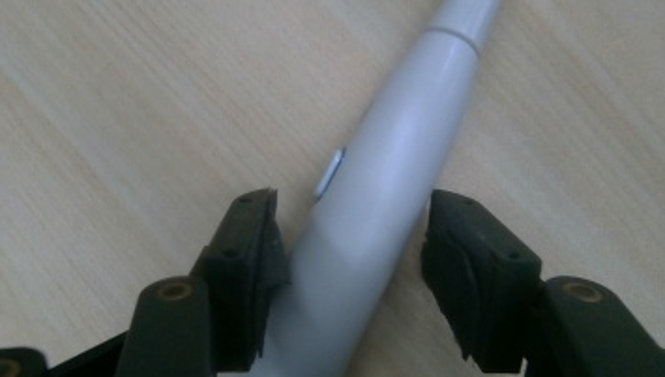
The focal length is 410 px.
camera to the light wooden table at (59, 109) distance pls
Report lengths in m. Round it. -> about 0.12 meters
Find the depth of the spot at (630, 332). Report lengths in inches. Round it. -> about 2 inches
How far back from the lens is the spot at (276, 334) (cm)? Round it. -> about 9 centimeters
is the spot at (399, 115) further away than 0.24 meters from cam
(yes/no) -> no
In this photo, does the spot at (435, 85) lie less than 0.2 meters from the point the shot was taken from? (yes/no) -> yes
